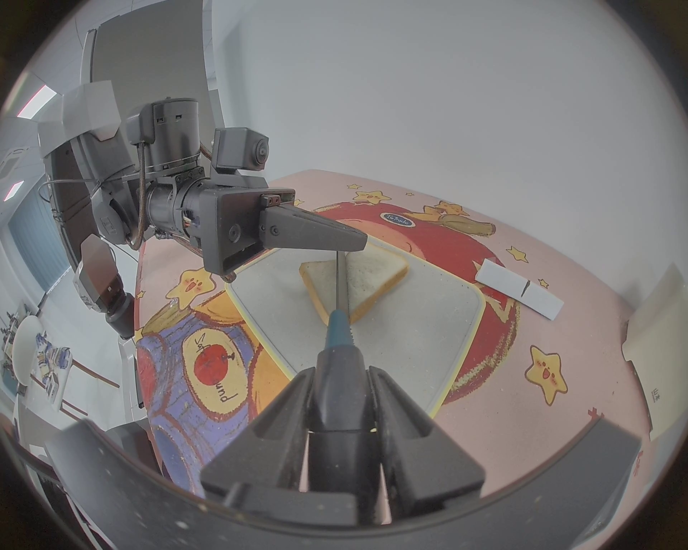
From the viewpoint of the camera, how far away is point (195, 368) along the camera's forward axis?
0.134 metres

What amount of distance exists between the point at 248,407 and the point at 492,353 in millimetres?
213

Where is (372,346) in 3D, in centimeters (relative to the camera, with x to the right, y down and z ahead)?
(2.5, 5.9, 14.8)

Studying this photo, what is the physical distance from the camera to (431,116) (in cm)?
29.0

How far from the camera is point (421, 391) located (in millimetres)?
118

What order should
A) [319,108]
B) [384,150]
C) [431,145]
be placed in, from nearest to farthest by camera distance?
[431,145] → [384,150] → [319,108]

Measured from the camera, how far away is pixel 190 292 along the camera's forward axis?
0.204 metres

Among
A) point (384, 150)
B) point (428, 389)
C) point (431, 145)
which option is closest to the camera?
point (428, 389)

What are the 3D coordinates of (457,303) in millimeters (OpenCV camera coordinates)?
(118, 30, 174)

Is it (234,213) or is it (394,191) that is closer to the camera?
(234,213)

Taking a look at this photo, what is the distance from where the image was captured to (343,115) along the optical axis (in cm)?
41.7

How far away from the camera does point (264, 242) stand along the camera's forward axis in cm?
12.3

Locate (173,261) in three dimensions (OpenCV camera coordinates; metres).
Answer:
(-0.298, -0.024, 0.257)

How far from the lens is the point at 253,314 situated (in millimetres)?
177

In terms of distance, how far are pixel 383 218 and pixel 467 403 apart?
28.4 cm

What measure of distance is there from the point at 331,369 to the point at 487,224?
0.396 metres

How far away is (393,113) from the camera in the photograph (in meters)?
0.336

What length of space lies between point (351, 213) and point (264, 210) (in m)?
0.235

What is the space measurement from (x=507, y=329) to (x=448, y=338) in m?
0.076

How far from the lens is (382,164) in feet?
1.431

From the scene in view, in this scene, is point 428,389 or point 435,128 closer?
point 428,389

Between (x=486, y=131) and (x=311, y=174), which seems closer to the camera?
(x=486, y=131)

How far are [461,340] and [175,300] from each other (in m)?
0.333
